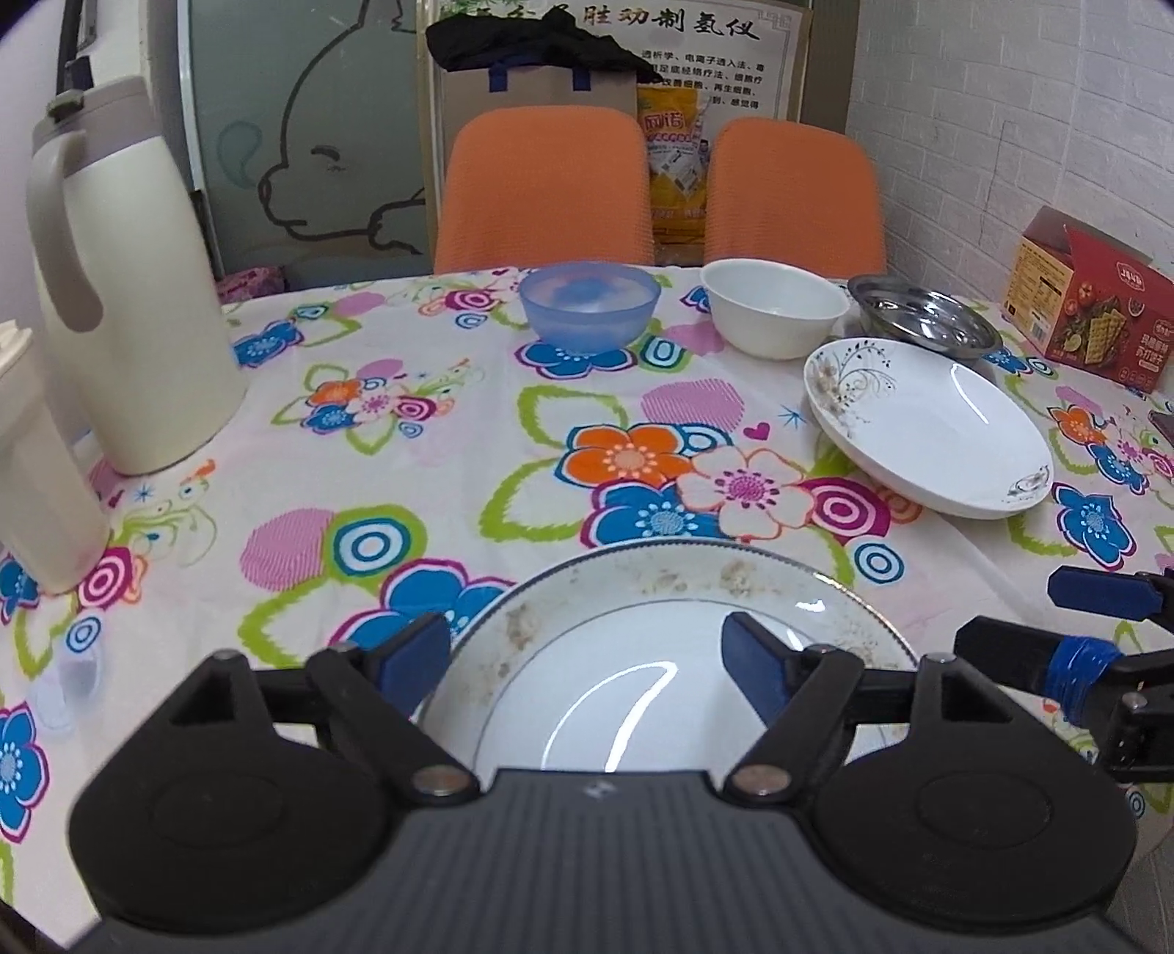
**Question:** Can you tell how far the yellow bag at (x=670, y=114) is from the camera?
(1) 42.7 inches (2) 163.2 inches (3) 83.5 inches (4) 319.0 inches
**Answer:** (1) 42.7 inches

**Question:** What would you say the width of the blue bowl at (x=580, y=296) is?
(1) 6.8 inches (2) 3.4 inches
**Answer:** (2) 3.4 inches

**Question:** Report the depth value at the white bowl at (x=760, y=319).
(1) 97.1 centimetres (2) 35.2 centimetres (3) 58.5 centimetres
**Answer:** (2) 35.2 centimetres

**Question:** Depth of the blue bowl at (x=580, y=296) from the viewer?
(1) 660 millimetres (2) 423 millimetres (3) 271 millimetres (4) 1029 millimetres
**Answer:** (2) 423 millimetres

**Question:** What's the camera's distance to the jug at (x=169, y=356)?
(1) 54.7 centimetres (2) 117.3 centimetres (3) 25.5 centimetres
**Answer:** (3) 25.5 centimetres

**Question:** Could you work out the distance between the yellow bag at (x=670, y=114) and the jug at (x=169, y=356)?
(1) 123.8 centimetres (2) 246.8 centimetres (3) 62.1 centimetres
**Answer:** (1) 123.8 centimetres

